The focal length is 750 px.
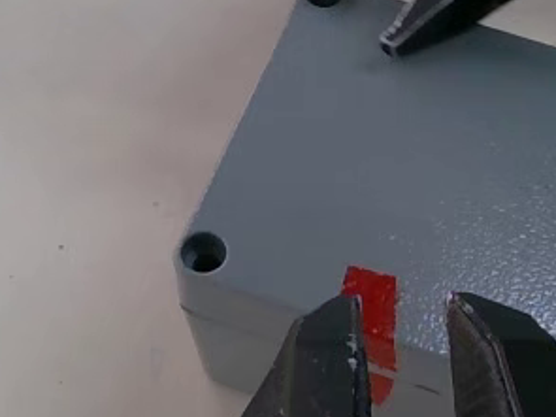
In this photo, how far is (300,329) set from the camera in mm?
84

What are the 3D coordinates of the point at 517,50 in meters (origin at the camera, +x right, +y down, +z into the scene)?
(0.048, -0.031, 0.146)

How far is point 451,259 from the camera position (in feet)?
0.407

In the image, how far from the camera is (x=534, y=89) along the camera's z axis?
0.142 metres

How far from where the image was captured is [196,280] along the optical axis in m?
0.121

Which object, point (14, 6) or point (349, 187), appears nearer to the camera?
point (349, 187)

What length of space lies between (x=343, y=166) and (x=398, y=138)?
0.012 metres

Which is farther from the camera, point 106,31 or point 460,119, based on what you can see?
point 106,31

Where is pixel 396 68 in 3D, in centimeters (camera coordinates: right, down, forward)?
(2.3, -2.7, 14.4)

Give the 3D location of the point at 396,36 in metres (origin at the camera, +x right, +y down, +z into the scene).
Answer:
(0.023, -0.033, 0.142)

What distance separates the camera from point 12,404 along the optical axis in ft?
0.539

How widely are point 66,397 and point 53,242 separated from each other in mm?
40

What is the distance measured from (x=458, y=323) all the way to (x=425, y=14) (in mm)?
70

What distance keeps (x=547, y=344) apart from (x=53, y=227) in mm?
140

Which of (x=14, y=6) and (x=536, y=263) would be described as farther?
(x=14, y=6)

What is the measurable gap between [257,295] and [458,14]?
0.218 feet

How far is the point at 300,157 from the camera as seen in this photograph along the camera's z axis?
0.441ft

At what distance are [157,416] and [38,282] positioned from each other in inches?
1.77

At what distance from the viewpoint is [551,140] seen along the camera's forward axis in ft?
0.449

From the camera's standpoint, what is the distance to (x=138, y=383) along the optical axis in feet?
0.543

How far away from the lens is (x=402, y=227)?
0.128 metres
